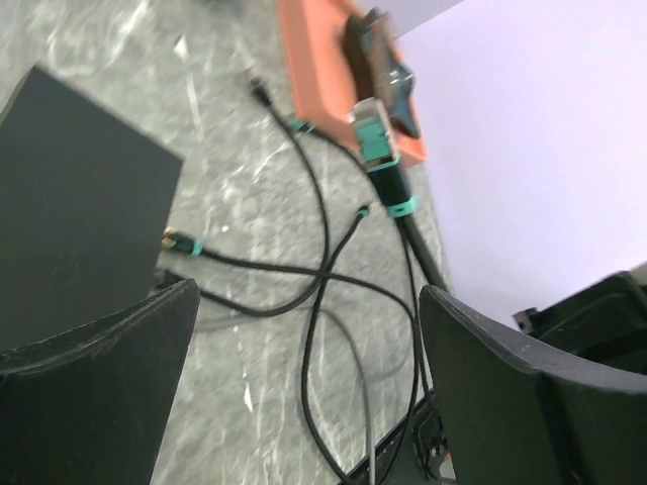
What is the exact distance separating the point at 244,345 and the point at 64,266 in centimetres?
15.6

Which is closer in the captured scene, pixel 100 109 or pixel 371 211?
pixel 100 109

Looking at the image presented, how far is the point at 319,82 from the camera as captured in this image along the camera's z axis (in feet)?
1.495

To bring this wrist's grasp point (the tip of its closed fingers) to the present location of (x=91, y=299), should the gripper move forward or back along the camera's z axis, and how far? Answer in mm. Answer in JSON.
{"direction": "forward", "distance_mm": 62}

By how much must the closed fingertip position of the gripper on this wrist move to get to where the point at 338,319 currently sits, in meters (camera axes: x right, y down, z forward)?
(0.024, 0.066, 0.293)

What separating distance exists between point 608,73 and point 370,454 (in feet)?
2.435

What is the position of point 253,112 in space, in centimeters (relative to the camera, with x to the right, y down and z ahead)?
(-7.1, -13.6, 40.5)

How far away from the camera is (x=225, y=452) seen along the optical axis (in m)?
0.287

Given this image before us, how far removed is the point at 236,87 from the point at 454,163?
1.914 ft

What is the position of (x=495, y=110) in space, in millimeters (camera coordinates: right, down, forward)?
(350, -271, 792)

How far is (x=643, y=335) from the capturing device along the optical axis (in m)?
0.203

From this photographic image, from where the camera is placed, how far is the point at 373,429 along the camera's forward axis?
1.470 ft

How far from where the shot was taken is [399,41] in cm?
90.0

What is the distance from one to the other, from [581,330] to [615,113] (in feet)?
2.138

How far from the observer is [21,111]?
204mm

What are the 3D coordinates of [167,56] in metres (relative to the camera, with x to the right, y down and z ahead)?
(-0.129, -0.157, 0.327)

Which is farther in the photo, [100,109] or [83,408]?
[100,109]

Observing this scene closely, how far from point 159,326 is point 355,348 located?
365mm

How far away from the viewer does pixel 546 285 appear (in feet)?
2.489

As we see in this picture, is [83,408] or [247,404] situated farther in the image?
[247,404]

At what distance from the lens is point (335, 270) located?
1.515ft

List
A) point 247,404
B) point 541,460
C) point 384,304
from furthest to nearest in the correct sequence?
point 384,304 > point 247,404 > point 541,460

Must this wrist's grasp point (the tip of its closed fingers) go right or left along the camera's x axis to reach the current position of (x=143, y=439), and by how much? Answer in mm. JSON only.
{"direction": "left", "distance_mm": 43}

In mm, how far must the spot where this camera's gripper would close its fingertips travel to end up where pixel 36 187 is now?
158

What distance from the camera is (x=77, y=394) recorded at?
0.256 feet

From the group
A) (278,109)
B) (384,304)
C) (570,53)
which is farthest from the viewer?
(570,53)

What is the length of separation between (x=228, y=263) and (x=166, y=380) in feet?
0.656
